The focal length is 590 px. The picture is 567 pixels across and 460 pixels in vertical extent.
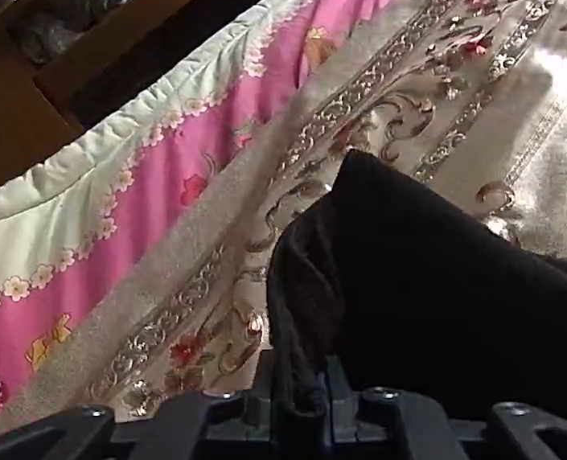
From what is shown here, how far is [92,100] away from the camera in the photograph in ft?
3.37

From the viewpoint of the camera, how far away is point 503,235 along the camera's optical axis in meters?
0.27

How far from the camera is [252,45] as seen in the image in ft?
1.88

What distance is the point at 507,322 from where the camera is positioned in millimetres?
162

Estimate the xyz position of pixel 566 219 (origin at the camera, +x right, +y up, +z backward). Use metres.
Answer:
(0.132, 0.005, -0.258)

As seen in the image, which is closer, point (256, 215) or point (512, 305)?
point (512, 305)

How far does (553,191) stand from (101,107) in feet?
3.01

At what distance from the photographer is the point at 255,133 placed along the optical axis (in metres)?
0.46

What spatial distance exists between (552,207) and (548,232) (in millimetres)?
15

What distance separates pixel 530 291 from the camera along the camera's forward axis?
0.523 feet

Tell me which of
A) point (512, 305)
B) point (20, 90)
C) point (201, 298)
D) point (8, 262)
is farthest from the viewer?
point (20, 90)

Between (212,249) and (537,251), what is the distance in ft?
0.70

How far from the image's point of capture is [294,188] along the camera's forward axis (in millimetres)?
374

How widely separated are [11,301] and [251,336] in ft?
0.77

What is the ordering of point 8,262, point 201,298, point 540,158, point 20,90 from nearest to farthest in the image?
1. point 540,158
2. point 201,298
3. point 8,262
4. point 20,90

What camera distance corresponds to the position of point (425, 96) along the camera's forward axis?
0.38m

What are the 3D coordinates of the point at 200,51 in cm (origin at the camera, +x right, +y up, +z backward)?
(-9.3, 20.1, -65.0)

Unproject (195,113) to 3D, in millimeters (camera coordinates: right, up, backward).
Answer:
(-79, 104, -527)

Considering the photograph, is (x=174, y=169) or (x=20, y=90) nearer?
(x=174, y=169)

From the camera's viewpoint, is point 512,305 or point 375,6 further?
point 375,6

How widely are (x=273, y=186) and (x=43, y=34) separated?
29.74 inches

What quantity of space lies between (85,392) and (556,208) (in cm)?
29.0

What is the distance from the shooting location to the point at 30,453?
0.257ft
